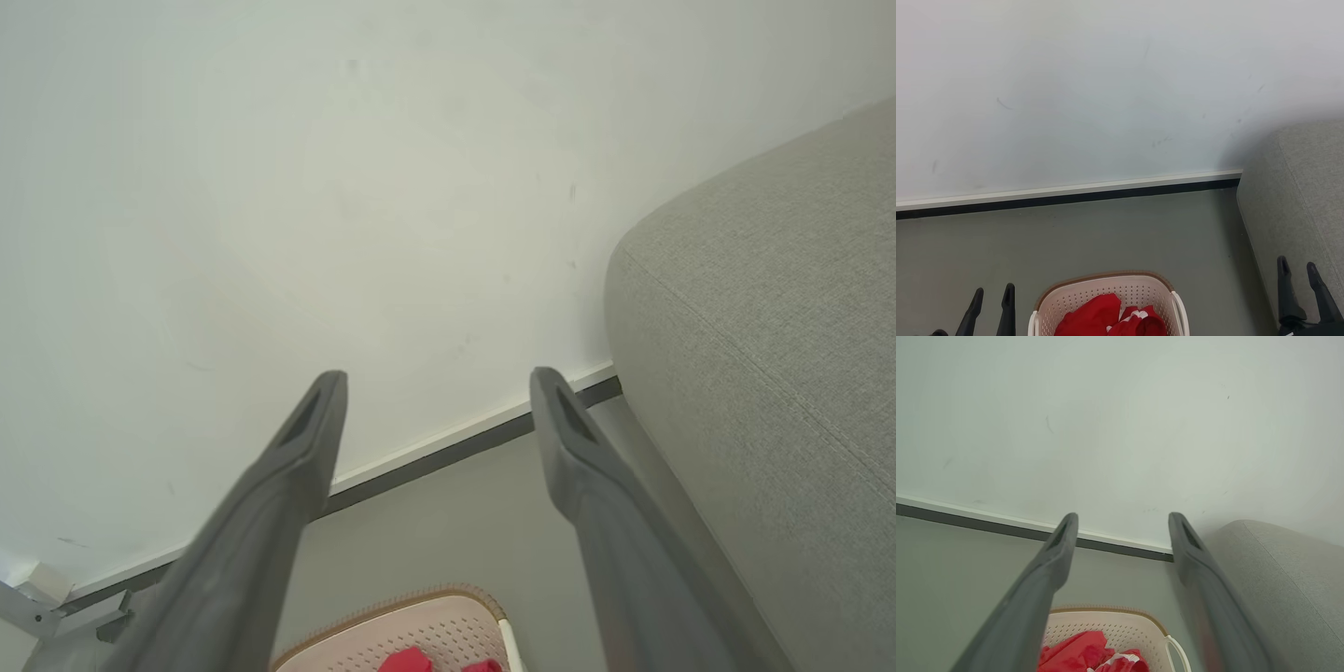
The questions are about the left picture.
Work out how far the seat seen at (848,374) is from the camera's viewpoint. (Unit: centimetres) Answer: 23.8 centimetres
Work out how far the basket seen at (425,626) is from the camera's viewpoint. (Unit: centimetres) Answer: 47.7 centimetres
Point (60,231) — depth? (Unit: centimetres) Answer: 53.6 centimetres
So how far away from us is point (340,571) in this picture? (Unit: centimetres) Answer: 73.1 centimetres
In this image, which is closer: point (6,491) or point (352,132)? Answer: Point (352,132)
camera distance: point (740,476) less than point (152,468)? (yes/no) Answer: Yes
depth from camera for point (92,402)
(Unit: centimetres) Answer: 65.0 centimetres
